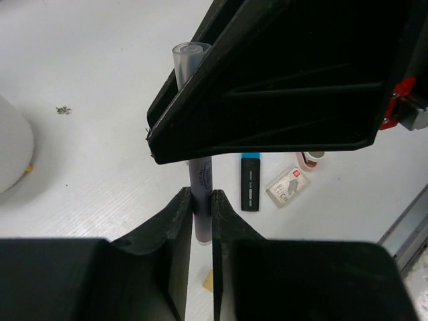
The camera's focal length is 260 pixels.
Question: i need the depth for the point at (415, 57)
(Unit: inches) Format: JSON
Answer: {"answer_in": 3.0}

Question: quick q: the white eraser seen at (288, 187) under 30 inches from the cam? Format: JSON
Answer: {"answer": true}

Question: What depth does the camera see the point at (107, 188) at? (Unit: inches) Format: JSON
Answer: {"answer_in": 13.9}

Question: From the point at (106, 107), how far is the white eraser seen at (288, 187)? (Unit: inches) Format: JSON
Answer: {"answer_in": 11.4}

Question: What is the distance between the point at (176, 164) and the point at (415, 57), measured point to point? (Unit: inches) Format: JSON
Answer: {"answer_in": 12.5}

